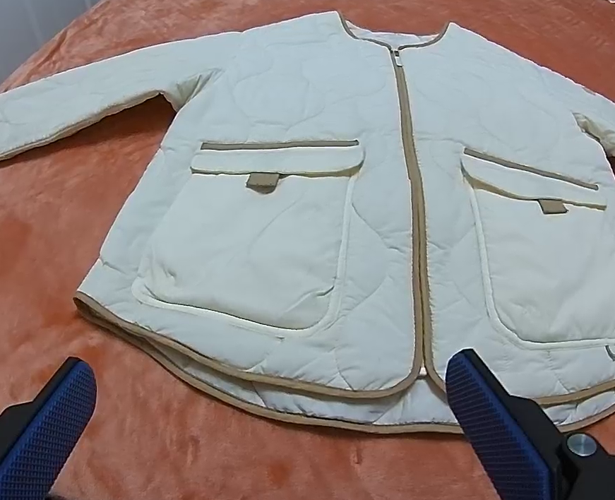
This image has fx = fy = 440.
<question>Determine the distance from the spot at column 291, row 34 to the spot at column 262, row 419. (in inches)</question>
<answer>Roughly 20.1 inches</answer>
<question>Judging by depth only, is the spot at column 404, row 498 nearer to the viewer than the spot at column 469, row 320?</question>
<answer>Yes</answer>
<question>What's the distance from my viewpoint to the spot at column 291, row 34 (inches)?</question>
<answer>Roughly 22.3 inches</answer>
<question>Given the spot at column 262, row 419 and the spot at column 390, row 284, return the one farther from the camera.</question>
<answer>The spot at column 390, row 284</answer>
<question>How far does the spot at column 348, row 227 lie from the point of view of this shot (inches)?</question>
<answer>Roughly 13.5 inches</answer>
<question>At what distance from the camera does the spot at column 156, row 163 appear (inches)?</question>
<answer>Roughly 15.5 inches</answer>
